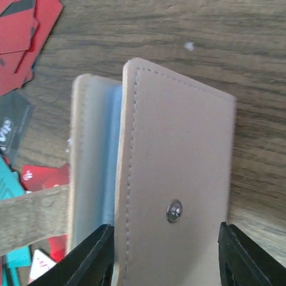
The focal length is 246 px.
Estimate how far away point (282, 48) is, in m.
0.12
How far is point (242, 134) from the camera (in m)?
0.13
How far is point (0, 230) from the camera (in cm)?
7.6
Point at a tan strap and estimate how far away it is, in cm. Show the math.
Location: (14, 217)
Edges: (10, 198), (21, 246)
Size in pixels = √((21 - 10)² + (246 - 198)²) = 49 px
Physical size ≈ 1.7 cm
Distance = focal length · physical size / size in pixels = 246 · 1.7 / 49 = 8.5 cm
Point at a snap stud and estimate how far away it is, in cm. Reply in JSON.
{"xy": [175, 211], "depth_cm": 9.6}
